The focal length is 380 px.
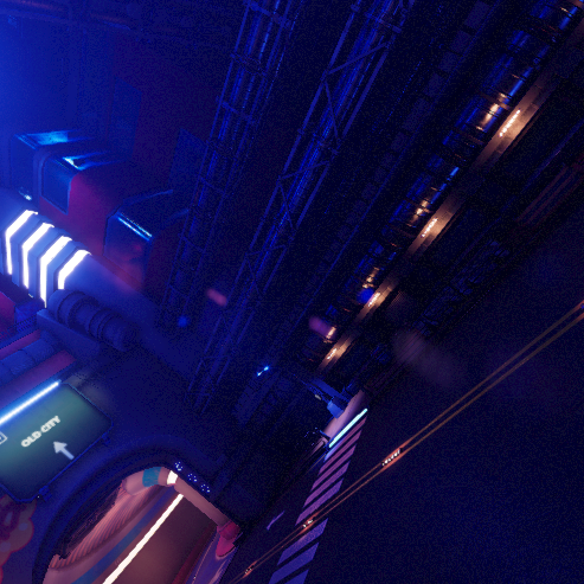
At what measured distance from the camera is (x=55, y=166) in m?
35.1

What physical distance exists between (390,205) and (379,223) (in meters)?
1.04

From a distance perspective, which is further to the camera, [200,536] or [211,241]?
[200,536]

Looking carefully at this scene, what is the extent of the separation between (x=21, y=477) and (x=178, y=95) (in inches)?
1307

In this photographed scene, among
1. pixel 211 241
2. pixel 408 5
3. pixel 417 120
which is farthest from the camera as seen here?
pixel 211 241

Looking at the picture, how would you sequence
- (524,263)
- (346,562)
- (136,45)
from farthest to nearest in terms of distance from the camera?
(136,45) → (524,263) → (346,562)

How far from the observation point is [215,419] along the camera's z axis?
32.3 metres

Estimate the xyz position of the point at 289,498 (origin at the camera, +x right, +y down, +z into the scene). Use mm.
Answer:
(-234, 13428, 24023)

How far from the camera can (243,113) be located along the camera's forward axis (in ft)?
75.3

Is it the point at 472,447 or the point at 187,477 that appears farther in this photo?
the point at 187,477

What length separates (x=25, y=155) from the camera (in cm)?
3599

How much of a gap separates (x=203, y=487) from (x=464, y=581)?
2988cm

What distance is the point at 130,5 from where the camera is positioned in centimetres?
2191

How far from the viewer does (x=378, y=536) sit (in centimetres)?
1033

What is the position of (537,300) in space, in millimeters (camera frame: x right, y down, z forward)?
(6922, 279, 11433)

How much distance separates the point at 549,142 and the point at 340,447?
17.2m

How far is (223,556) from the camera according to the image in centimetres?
3356

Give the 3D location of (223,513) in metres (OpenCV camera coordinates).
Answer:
(-6.07, 19.33, 31.66)

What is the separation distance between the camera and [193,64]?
120 feet

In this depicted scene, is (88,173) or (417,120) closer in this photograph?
(417,120)

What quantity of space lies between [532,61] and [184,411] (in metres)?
31.1

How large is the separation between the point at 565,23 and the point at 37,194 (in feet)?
138

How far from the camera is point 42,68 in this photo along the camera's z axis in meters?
53.5
